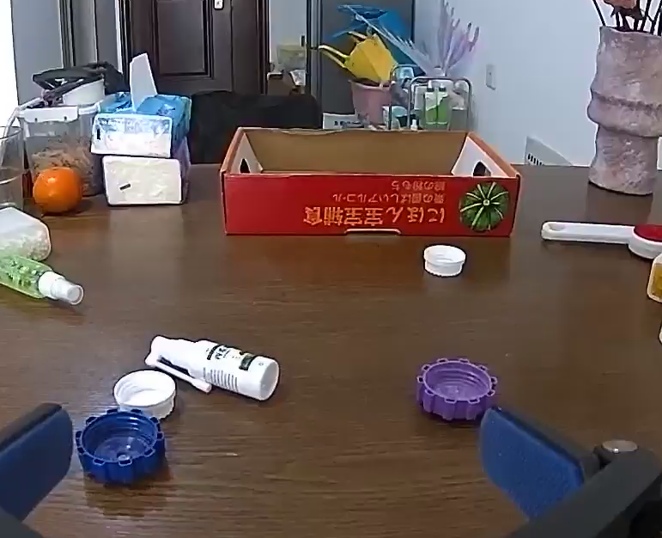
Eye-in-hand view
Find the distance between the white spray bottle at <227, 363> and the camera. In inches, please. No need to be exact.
Around 17 inches.
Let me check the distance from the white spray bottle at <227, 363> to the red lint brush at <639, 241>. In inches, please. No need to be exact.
Approximately 19 inches.
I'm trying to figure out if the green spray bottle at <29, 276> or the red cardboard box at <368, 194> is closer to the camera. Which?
The green spray bottle, it seems.
